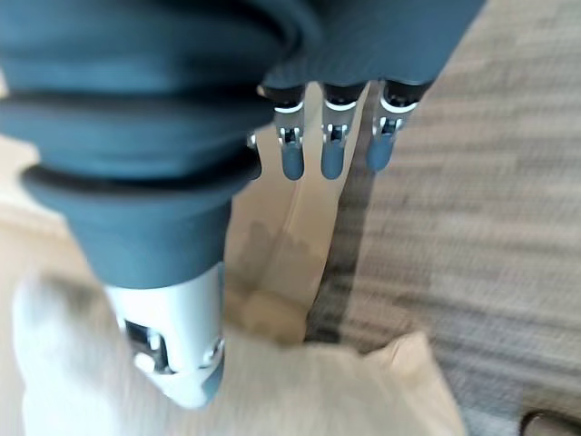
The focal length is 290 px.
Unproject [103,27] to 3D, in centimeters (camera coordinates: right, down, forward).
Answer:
(-2.4, -2.9, 4.1)

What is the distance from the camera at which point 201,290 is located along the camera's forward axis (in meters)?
0.075

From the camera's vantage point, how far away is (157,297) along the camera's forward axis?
0.231 feet

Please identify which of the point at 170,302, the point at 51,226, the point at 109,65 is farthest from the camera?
the point at 51,226

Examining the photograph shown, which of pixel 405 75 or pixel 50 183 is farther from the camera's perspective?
pixel 405 75

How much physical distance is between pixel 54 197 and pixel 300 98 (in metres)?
0.115

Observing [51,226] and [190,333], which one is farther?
[51,226]

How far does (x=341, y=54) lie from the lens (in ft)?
0.205

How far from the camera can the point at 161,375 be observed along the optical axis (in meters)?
0.081

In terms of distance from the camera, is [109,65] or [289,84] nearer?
[109,65]

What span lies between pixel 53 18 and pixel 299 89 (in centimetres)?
10.0

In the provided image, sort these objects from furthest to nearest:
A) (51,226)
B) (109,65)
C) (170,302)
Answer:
(51,226) > (170,302) > (109,65)

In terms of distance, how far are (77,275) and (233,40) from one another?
17.6cm

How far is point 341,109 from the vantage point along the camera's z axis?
0.141 meters

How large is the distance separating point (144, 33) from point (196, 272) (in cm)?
4.9

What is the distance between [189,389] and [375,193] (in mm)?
524

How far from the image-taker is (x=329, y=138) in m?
0.163

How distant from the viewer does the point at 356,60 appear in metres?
0.065

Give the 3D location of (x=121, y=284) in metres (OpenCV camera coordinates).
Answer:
(-0.037, 0.013, 0.069)

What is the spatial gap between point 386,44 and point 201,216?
0.054 m

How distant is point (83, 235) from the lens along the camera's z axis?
0.197 feet

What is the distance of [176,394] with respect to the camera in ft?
0.286

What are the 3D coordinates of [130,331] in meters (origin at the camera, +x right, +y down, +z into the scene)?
(-0.039, 0.027, 0.077)
